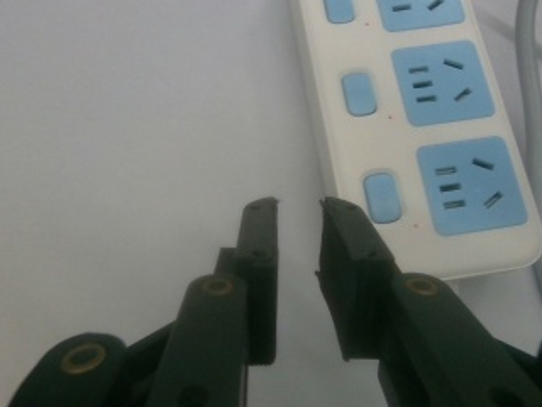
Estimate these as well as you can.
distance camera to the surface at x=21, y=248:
15.9 centimeters
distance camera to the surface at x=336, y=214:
9.3 centimeters
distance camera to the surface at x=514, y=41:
18.0 centimeters
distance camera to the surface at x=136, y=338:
15.0 centimeters
